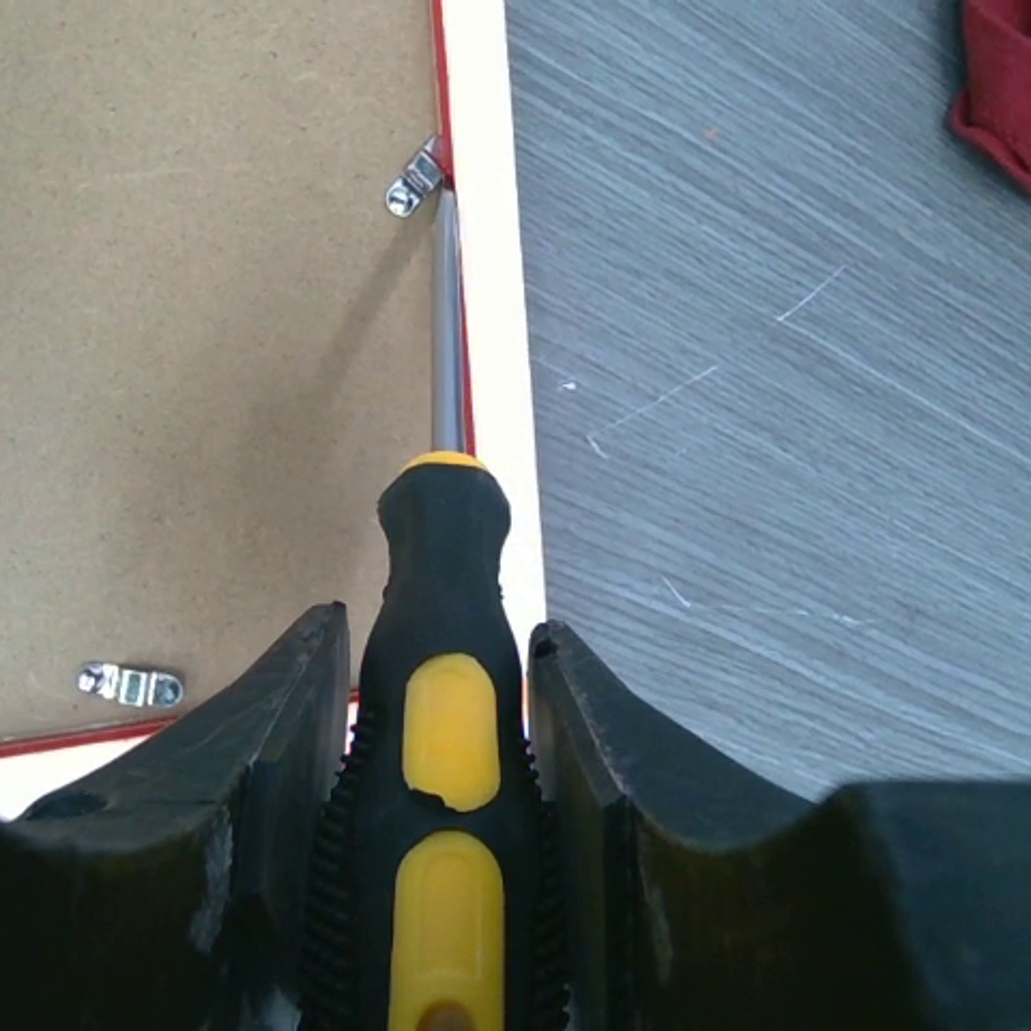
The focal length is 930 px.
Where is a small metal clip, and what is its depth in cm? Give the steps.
Pixel: (129, 686)
Edges: (78, 677), (184, 694)
Size in pixels = √((184 − 78)² + (694 − 677)²) = 107 px
True size ≈ 2.4 cm
Depth = focal length × true size ÷ size in pixels = 930 × 2.4 ÷ 107 = 20.9 cm
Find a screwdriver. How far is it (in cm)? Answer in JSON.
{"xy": [432, 913], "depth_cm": 9.8}
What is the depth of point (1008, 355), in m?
0.291
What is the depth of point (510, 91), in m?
0.237
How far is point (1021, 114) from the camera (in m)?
0.257
